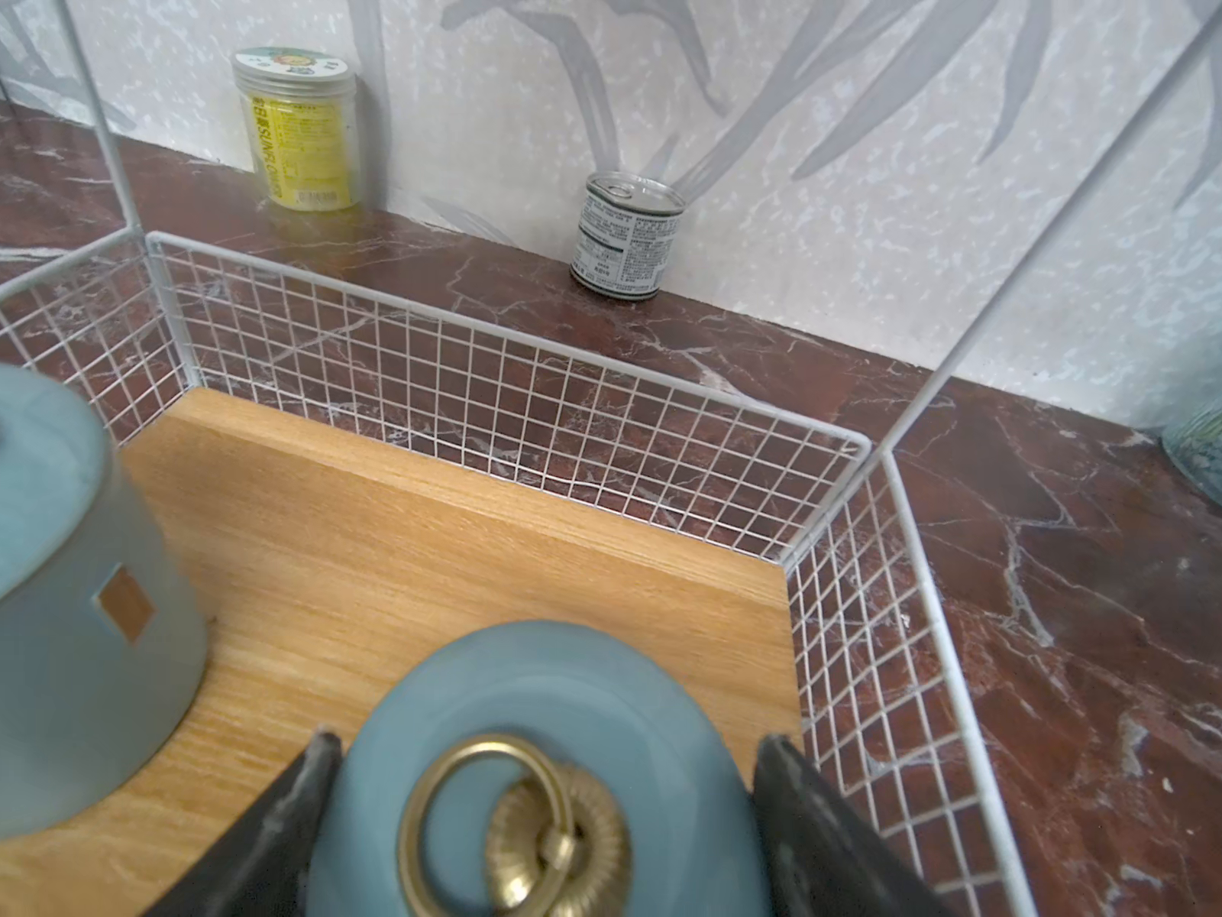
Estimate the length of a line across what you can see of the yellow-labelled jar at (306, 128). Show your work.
Real size ≈ 8.0 cm
Edges: (246, 133), (357, 124)
Size in the image = √((357 - 246)² + (133 - 124)²) = 111 px
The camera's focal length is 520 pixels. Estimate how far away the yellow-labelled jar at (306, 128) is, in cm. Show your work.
Depth = focal length · real size / size in the image = 520 · 8.0 / 111 = 37.5 cm
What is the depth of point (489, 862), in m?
0.074
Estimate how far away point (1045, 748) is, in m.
0.210
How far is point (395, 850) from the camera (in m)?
0.074
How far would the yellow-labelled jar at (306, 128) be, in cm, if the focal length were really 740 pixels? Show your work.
Depth = focal length · real size / size in the image = 740 · 8.0 / 111 = 53.3 cm
